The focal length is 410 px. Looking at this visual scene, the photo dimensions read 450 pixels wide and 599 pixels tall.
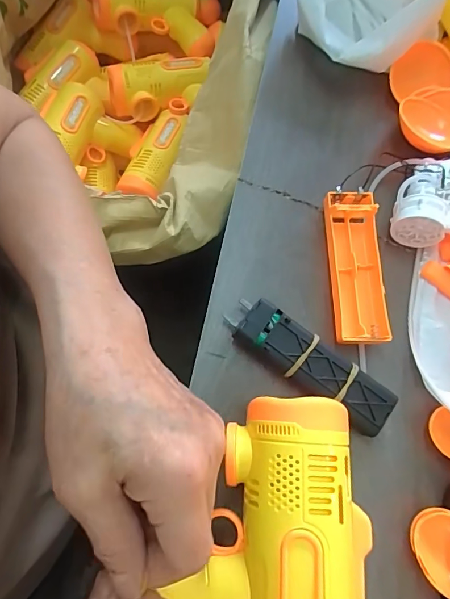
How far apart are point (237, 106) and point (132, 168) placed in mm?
149

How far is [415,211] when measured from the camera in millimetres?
290

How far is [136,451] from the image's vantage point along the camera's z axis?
149 mm

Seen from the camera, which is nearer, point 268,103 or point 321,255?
point 321,255

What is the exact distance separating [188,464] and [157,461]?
0.038 feet

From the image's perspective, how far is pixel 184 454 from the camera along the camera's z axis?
15.1cm

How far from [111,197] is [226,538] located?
26.6 cm

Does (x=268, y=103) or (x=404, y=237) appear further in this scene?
(x=268, y=103)

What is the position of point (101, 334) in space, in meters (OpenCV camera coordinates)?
(-0.056, 0.015, 0.180)

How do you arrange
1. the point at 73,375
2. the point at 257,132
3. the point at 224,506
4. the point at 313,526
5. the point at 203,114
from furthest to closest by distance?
the point at 203,114 > the point at 257,132 > the point at 224,506 > the point at 313,526 > the point at 73,375

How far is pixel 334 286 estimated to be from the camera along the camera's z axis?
0.301 m

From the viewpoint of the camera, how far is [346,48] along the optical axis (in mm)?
331

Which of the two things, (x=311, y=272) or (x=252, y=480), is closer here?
(x=252, y=480)

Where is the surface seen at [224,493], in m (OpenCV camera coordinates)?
(-0.001, 0.113, 0.242)

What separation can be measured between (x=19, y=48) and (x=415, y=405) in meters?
0.623

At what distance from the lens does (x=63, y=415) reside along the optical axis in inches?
6.21

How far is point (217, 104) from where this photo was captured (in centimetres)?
40.3

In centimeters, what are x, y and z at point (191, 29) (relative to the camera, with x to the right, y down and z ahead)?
(-4.4, -35.4, 52.3)

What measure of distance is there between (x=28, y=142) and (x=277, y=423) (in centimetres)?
22.7

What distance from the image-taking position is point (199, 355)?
0.284 metres

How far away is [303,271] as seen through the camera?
30.9cm

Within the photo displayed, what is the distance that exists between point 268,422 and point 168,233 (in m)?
0.177

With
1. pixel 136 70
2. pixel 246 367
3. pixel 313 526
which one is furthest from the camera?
pixel 136 70
